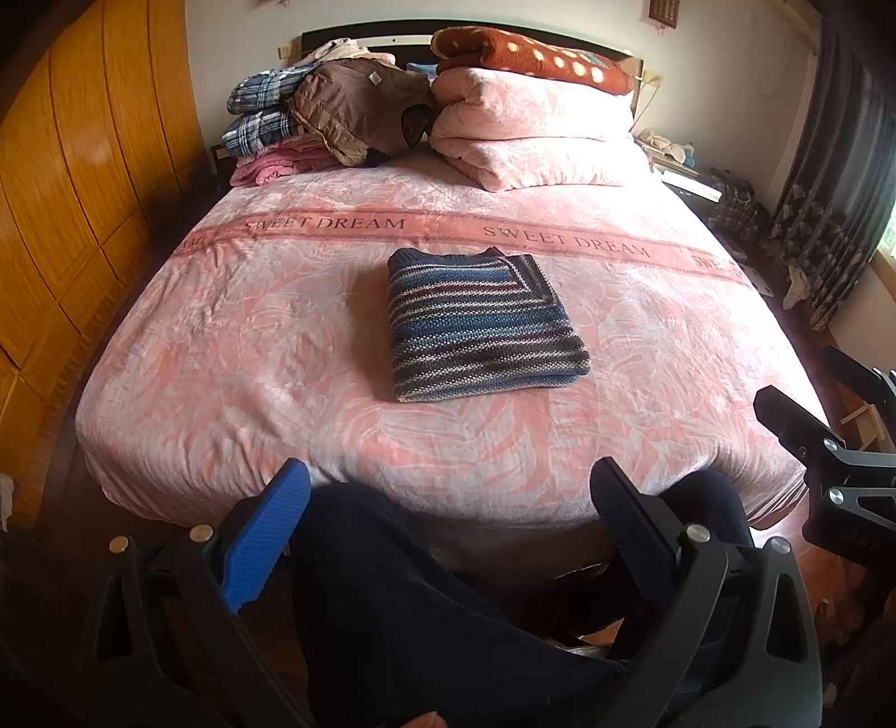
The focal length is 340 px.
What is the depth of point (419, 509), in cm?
38.7
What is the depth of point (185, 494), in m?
0.387
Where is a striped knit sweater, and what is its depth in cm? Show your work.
Position in the image: (482, 325)
Edges: (390, 326), (568, 316)
Apparent span = √((568 - 390)² + (326 - 316)²) = 178 px
Actual span ≈ 25.6 cm
Depth = focal length · actual span / apparent span = 340 · 25.6 / 178 = 48.9 cm
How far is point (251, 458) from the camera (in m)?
0.377
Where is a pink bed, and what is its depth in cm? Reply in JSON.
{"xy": [224, 348], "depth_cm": 49.2}
